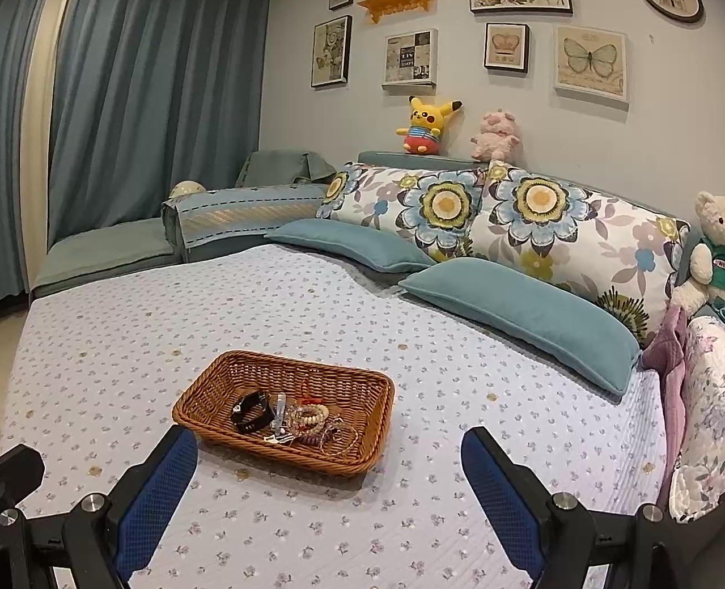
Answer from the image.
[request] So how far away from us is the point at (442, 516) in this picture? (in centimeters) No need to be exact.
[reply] 35 centimeters, roughly.
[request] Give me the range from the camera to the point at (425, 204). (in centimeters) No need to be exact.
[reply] I'd say 116 centimeters.
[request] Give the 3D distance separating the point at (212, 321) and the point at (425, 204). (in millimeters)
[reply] I get 783 millimeters.
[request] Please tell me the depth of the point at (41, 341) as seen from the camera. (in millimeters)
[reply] About 571 millimeters.
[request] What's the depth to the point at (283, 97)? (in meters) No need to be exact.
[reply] It's roughly 2.14 meters from the lens.
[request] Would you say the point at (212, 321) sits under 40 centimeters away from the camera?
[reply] nope
